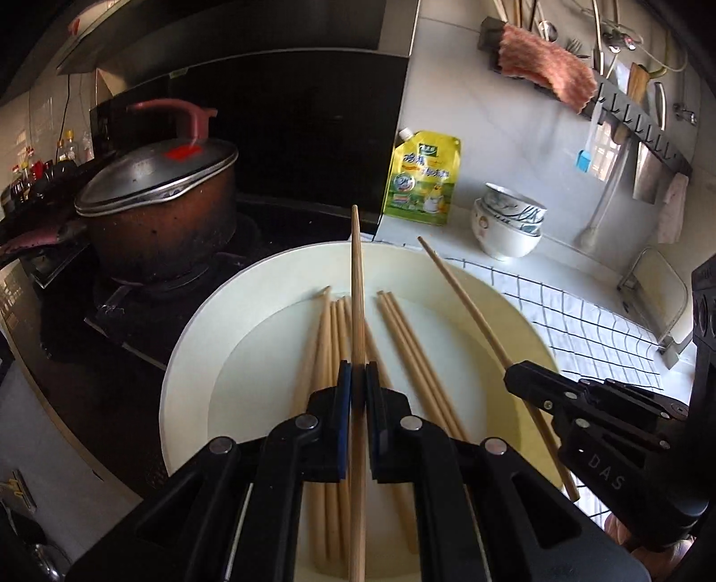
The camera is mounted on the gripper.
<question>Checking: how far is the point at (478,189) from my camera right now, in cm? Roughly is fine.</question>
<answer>46</answer>
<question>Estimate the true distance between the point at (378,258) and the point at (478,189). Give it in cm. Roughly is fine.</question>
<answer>34</answer>
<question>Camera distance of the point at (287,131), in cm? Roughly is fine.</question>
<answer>39</answer>
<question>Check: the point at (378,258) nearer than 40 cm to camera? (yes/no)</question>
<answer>Yes</answer>
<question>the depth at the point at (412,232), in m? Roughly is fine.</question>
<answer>0.46</answer>
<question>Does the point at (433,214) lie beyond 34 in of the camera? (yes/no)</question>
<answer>No</answer>
